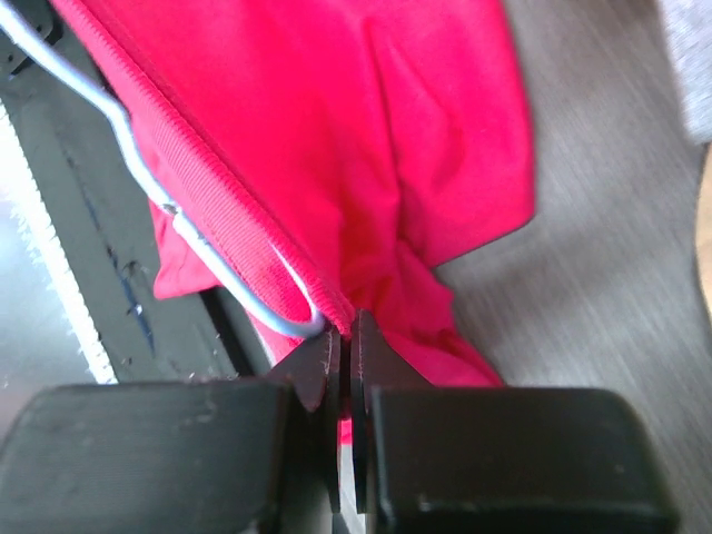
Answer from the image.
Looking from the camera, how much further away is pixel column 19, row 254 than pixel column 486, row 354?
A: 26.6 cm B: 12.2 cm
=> B
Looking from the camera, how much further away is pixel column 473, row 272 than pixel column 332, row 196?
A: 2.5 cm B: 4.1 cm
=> B
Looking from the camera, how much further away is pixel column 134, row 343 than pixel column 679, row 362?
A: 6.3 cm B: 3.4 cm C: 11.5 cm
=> C
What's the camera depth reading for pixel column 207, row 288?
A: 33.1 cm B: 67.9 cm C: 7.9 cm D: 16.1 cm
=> A
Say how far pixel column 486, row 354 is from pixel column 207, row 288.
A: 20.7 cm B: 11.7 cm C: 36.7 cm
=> A
